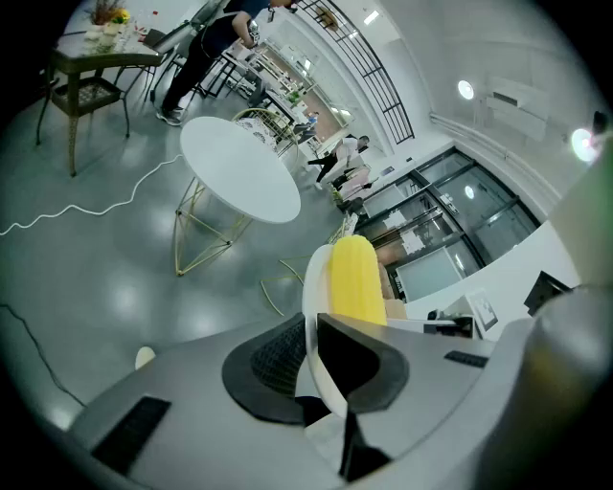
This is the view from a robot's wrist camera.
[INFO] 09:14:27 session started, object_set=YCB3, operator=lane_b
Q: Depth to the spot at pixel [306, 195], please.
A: 2.83 meters
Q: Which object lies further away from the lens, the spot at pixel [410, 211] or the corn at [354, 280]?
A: The spot at pixel [410, 211]
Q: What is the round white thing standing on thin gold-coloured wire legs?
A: It is a small round table.
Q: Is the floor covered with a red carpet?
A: No, it's bare and grey.
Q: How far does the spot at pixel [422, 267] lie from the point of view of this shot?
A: 2.77 meters
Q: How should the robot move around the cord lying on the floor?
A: It should steer clear of the cord so that it doesn't snag or pull it.
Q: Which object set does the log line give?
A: YCB3
